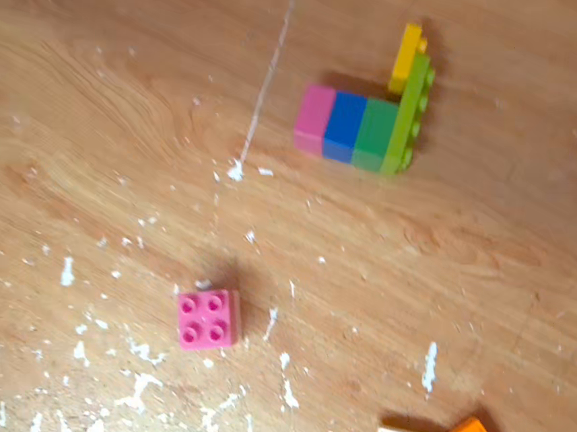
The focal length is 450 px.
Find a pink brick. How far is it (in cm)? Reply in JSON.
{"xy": [207, 309], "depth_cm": 27.5}
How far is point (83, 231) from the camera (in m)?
0.33
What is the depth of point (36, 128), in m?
0.35
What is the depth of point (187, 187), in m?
0.32
